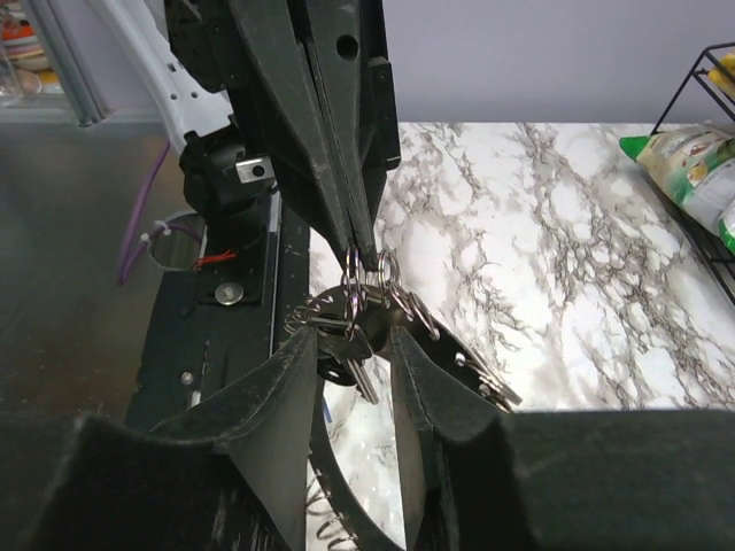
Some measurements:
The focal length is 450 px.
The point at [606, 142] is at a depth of 71cm.
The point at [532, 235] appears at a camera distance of 57cm.
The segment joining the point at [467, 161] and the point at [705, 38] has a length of 42cm.
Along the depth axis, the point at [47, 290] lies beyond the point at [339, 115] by 33cm.
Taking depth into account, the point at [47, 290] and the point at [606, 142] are 80cm apart.
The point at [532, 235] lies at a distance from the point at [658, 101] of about 42cm.
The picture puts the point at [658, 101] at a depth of 76cm.
